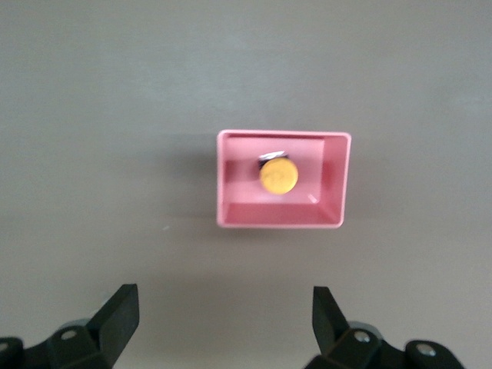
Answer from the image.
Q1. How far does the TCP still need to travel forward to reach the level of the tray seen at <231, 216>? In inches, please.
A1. 7.9 inches from the fingertips.

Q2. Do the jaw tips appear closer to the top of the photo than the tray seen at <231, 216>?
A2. No.

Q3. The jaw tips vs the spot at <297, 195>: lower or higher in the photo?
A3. In the photo, the jaw tips appear lower than the spot at <297, 195>.

